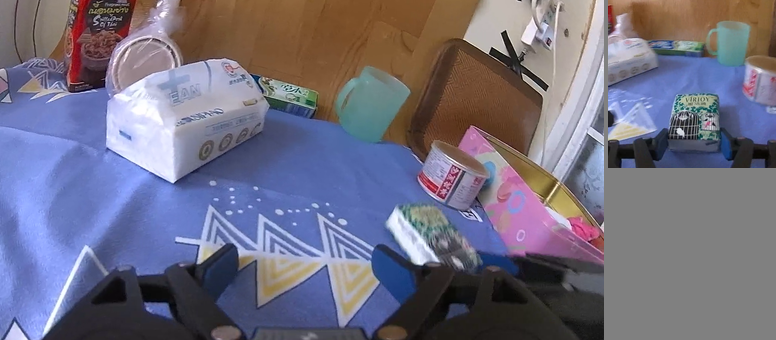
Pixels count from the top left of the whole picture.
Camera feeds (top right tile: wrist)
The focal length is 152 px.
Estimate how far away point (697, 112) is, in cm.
14.7
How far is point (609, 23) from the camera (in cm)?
41.4
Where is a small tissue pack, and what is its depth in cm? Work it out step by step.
Pixel: (695, 117)
Endpoints: (670, 122), (719, 122)
Size in pixels = 719 - 670 = 49 px
Real size ≈ 4.6 cm
Distance from the camera = focal length · real size / size in pixels = 152 · 4.6 / 49 = 14.3 cm
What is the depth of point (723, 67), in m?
0.345
